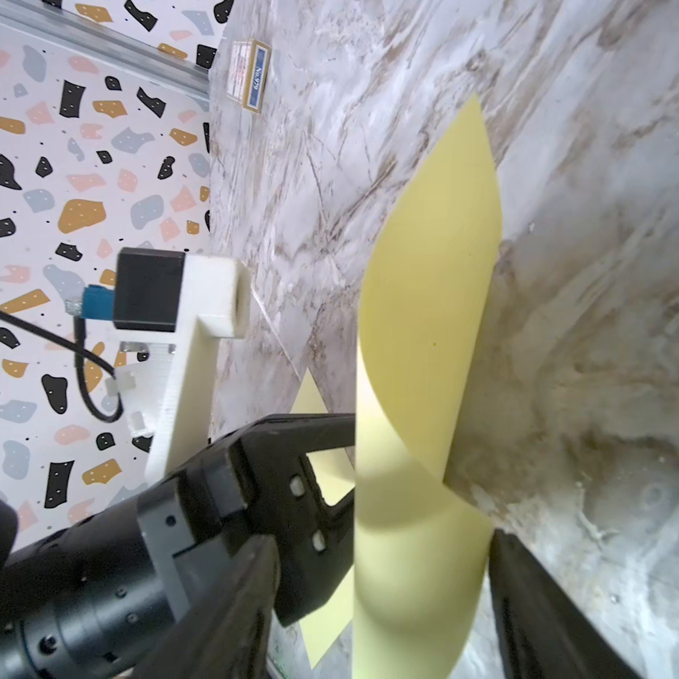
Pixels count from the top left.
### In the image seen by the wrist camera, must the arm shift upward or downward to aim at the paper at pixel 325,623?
Move the hand down.

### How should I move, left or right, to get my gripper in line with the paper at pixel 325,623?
That's left.

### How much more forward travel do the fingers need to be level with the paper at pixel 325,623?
9.0 cm from the fingertips.

